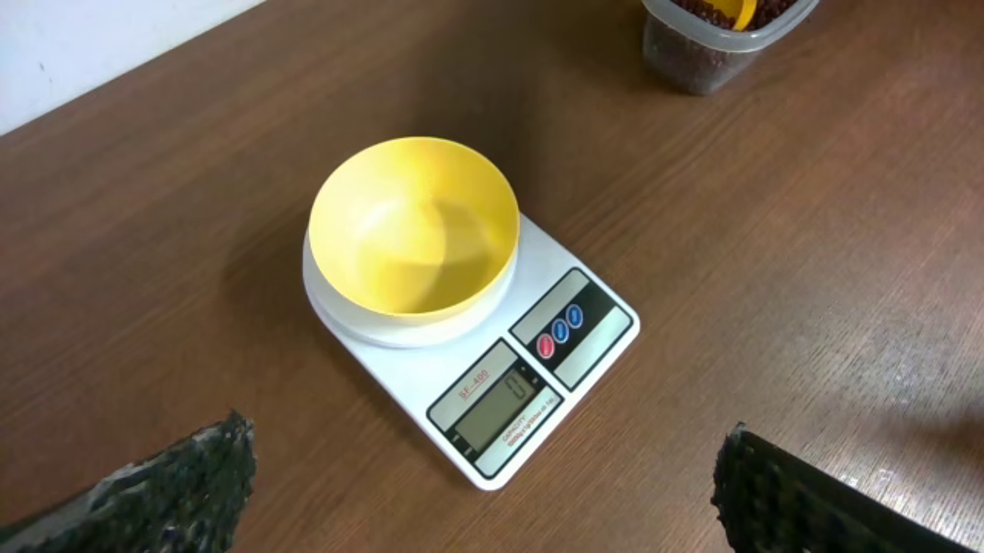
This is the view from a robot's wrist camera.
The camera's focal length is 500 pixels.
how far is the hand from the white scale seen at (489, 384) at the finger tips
21.7 centimeters in a straight line.

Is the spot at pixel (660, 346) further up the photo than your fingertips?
Yes.

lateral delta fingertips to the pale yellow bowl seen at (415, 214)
About 5.1 centimeters left, I think.

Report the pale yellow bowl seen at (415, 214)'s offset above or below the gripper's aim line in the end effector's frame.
Move 3.7 centimeters down.

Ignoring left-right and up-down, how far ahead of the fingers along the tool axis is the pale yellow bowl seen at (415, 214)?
It's 24.8 centimeters.

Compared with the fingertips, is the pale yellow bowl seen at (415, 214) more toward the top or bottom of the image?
The pale yellow bowl seen at (415, 214) is nearer the top of the image than the fingertips.

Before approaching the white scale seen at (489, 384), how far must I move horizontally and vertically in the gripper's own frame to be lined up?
Move 0.2 centimeters left and 12.4 centimeters down.

